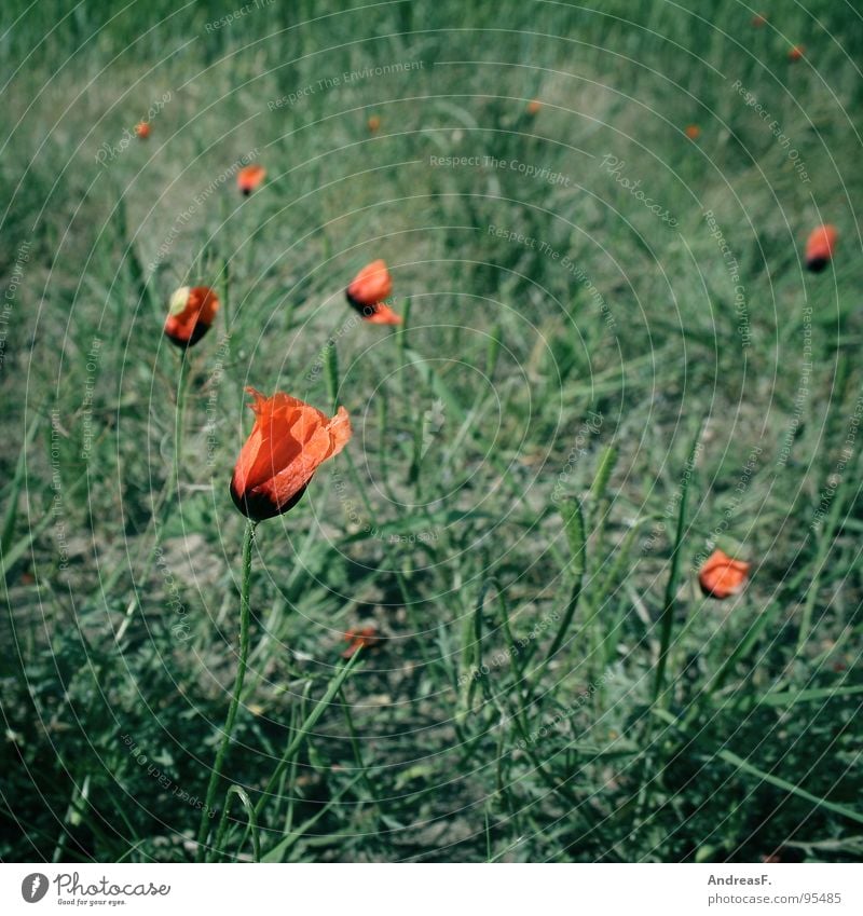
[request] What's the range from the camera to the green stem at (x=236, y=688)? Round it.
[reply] 0.53 m
